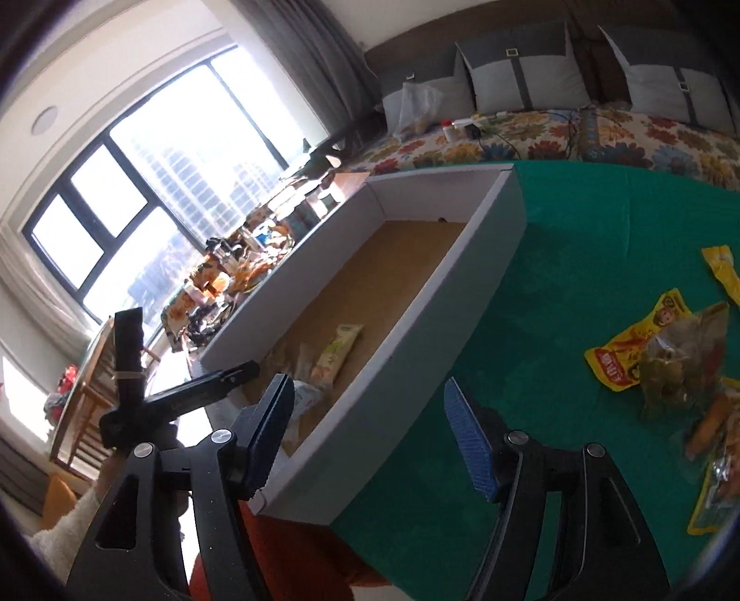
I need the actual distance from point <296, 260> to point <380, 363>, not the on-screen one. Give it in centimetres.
32.2 centimetres

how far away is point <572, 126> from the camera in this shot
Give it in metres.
0.648 metres

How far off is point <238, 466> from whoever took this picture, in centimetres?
6.6 centimetres

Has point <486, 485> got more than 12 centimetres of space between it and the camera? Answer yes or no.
no

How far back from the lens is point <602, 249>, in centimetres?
28.7 centimetres

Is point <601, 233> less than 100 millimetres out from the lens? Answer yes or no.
no

